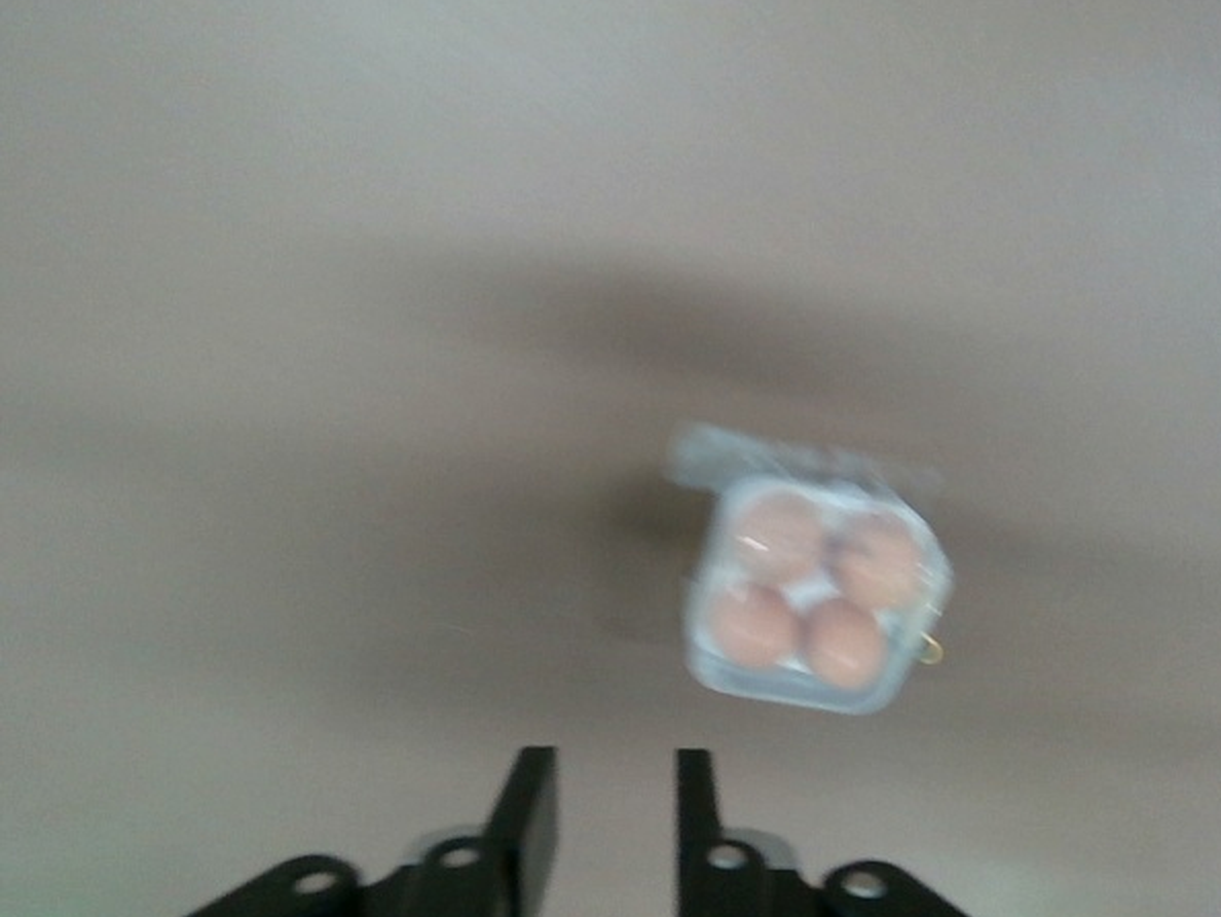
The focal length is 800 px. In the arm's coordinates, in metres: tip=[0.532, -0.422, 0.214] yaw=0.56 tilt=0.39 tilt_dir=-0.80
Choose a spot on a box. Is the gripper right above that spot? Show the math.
Box: pixel (802, 698)
Spot straight below the gripper: (597, 406)
Offset right in the image: about 0.093 m
Offset up in the image: about -0.140 m
Image right, in the arm's axes = (cos(yaw), sin(yaw)) = (cos(0.56), sin(0.56)) = (0.847, 0.531)
Image up, in the arm's axes = (-sin(yaw), cos(yaw)) = (-0.531, 0.847)
Move = offset right * image right + offset up * image up = 0.093 * (0.847, 0.531) + (-0.140) * (-0.531, 0.847) = (0.153, -0.069) m
New position = tip + move = (0.532, -0.422) + (0.153, -0.069) = (0.685, -0.491) m
Distance to move = sqrt(0.153^2 + (-0.069)^2) = 0.168 m
Lined up (within 0.02 m)? 0.168 >= 0.02, so no
